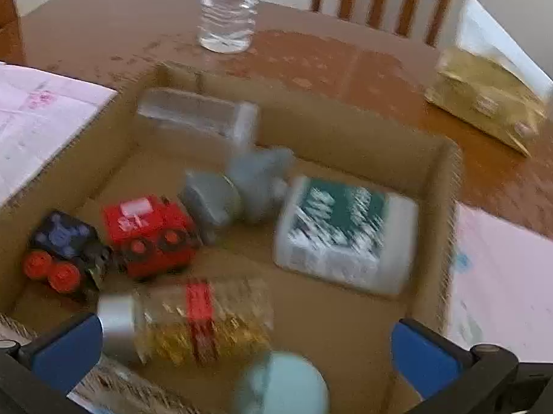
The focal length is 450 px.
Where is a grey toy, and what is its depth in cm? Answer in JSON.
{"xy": [251, 191], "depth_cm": 29.2}
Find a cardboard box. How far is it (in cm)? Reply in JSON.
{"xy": [339, 328], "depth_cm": 27.1}
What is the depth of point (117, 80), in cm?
46.3
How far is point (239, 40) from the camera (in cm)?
50.0
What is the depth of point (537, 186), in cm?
40.1
